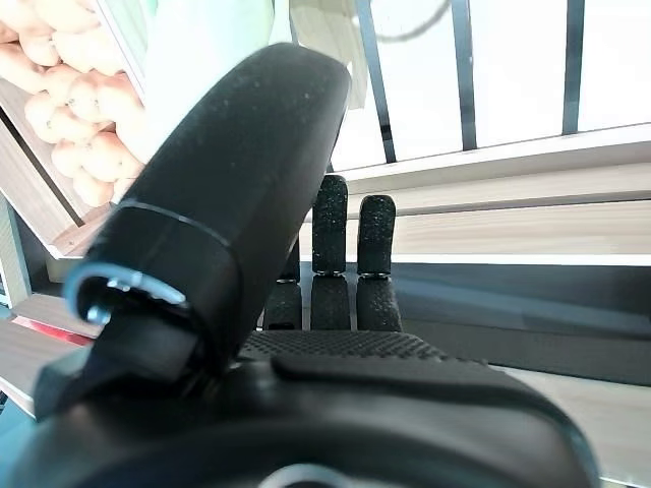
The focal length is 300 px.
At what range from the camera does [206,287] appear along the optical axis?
5.2cm

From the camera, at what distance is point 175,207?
5.5cm

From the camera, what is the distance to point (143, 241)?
51 millimetres

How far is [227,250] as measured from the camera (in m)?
0.06

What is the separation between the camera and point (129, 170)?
1.494ft

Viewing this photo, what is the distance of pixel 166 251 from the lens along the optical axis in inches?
2.02

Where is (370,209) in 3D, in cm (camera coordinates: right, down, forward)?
(3.0, -1.5, 13.1)

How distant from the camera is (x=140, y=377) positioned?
5.0 centimetres

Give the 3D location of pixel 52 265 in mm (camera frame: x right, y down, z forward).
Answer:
(-435, 37, 538)

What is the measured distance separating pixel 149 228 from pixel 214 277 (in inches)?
0.54

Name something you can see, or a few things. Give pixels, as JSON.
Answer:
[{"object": "cabbage", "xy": [203, 52]}]

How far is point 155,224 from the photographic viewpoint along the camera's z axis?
0.174 feet
